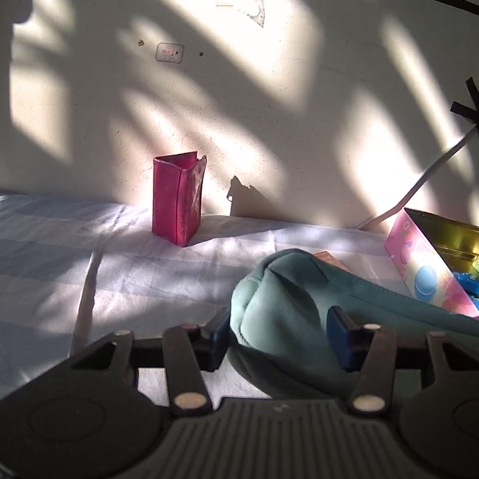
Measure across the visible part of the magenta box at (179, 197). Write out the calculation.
True span ≈ 10.9 cm
Opposite edges: (178, 246), (180, 153)
Apparent span = √((180 - 178)² + (246 - 153)²) = 93 px
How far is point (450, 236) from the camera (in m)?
0.49
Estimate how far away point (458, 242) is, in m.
0.50
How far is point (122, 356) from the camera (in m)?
0.08
